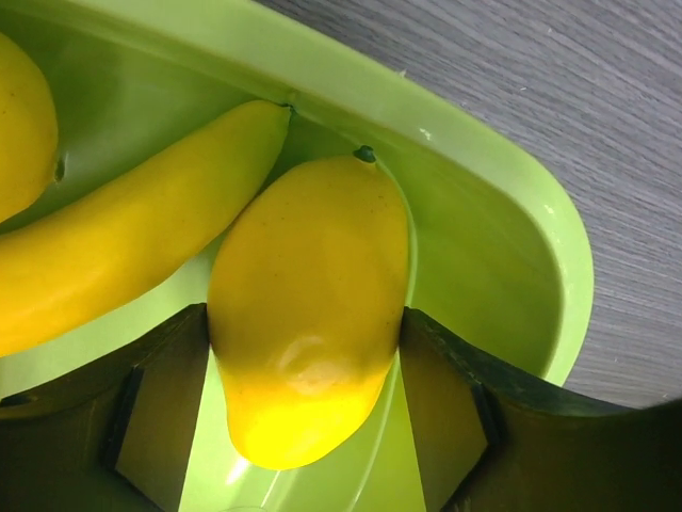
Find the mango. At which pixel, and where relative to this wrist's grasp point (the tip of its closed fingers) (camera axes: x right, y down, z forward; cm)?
(307,267), offset (0.5, -1.6, -3.4)

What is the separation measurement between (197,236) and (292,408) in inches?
2.09

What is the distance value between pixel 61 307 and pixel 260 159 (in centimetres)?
6.9

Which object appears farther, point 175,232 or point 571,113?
point 571,113

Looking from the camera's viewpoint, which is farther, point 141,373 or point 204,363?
point 204,363

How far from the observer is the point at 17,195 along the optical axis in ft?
0.34

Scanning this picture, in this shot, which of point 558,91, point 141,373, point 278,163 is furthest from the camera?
point 558,91

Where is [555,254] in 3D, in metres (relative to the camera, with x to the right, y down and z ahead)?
(0.046, 0.000, 0.101)

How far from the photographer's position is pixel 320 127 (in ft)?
0.46

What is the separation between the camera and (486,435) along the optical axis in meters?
0.07

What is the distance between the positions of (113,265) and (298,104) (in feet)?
0.22

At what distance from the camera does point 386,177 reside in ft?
0.41

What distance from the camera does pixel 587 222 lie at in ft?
0.69

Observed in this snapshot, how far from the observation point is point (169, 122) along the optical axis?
0.432ft

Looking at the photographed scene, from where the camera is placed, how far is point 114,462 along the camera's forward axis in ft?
0.23

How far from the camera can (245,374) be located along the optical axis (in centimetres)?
12.1

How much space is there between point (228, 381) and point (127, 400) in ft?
0.17

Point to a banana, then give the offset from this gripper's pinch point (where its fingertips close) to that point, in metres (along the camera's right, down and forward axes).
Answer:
(70, 256), offset (-0.059, -0.019, -0.031)

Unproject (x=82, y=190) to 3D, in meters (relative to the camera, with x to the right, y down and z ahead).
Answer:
(-0.079, -0.020, 0.136)
